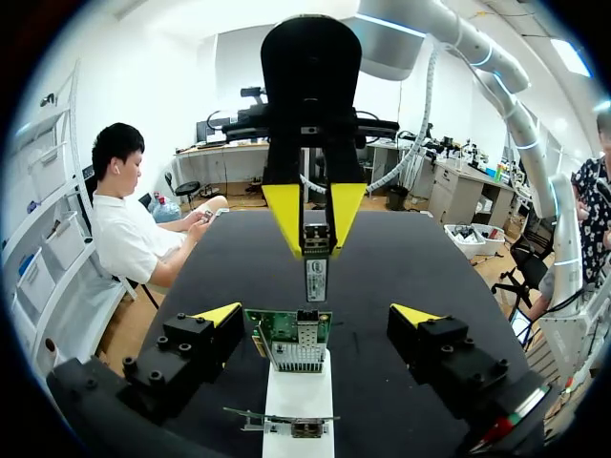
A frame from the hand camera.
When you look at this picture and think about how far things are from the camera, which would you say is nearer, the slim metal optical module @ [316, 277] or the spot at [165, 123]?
The slim metal optical module @ [316, 277].
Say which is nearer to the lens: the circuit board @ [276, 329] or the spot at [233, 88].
The circuit board @ [276, 329].
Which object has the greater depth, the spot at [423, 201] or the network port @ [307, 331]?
The spot at [423, 201].
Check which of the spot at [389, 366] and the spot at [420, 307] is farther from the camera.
The spot at [420, 307].
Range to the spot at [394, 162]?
2547 millimeters.
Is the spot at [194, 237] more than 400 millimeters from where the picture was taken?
Yep.
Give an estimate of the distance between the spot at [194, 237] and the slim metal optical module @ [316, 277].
928 millimeters.
